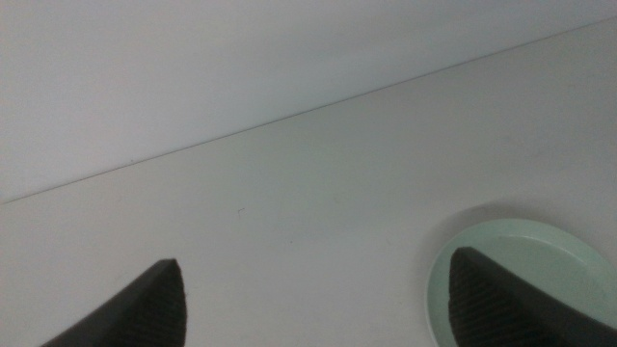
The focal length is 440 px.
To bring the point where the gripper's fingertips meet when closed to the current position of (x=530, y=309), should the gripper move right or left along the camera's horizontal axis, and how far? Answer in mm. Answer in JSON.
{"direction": "right", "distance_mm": 38}

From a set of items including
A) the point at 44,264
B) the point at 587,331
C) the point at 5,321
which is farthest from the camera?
the point at 44,264

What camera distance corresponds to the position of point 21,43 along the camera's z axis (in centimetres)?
41.3

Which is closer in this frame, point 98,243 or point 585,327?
point 585,327

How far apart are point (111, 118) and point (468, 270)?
48.7 cm

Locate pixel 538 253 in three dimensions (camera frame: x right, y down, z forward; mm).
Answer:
(230, 79, 448)

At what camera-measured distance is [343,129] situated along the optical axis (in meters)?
0.571

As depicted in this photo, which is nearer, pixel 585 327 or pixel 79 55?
pixel 585 327

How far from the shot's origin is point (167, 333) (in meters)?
0.103

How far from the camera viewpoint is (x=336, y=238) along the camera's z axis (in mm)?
484

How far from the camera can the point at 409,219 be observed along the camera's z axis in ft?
1.603

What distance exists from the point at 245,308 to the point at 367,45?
13.19 inches

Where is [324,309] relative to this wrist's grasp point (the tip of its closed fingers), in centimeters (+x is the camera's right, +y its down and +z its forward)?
(0.7, 10.6, 31.8)

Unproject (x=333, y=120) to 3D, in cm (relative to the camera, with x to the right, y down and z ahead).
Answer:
(2.6, -7.5, 58.2)

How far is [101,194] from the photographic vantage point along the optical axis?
55.6 cm

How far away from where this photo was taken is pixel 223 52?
47.5 cm

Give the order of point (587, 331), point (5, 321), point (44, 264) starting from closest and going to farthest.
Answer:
1. point (587, 331)
2. point (5, 321)
3. point (44, 264)

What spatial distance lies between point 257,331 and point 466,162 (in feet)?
1.002

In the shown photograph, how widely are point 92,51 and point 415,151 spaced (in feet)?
1.229

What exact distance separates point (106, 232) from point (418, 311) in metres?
0.369

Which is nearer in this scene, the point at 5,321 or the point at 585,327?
the point at 585,327

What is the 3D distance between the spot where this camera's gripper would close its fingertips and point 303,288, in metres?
0.344

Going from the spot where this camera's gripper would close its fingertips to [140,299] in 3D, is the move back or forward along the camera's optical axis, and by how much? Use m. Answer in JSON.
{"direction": "back", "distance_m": 0.027}

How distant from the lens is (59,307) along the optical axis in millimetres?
477

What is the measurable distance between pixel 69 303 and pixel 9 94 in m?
0.229

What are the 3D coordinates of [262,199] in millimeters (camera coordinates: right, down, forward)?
(-61, 28, 526)

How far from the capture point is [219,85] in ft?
1.667
